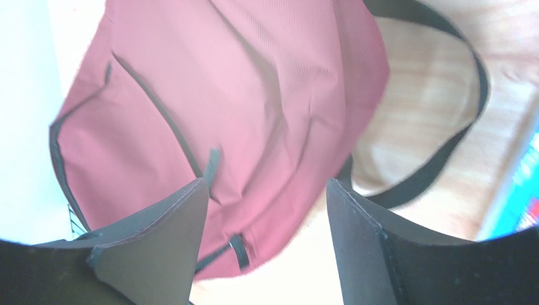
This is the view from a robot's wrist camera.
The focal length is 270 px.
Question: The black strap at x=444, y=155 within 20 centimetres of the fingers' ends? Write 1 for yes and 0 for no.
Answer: 1

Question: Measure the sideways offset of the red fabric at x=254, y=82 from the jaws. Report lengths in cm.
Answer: 0.3 centimetres to the left

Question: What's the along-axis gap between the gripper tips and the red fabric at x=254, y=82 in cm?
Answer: 7.5 centimetres

